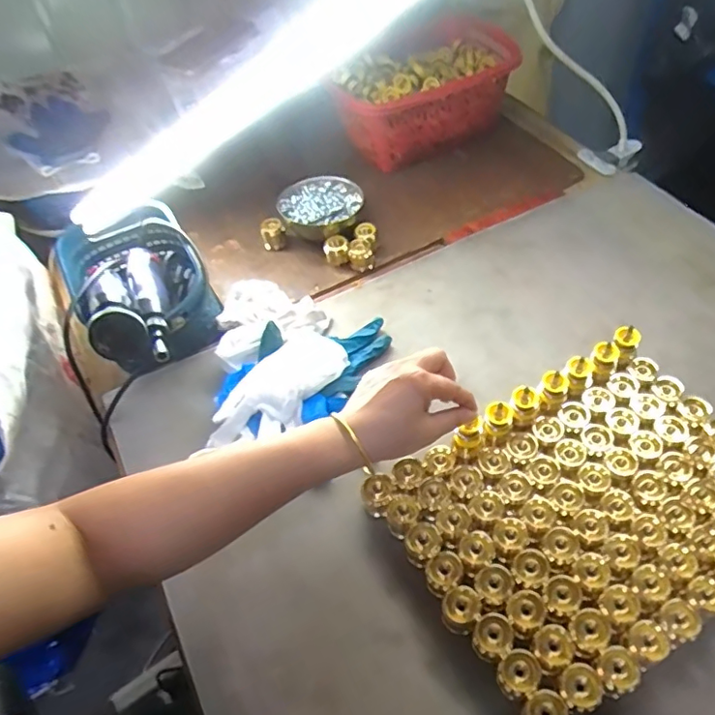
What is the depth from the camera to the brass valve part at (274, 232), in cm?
73.5
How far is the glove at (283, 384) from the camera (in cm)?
56.9
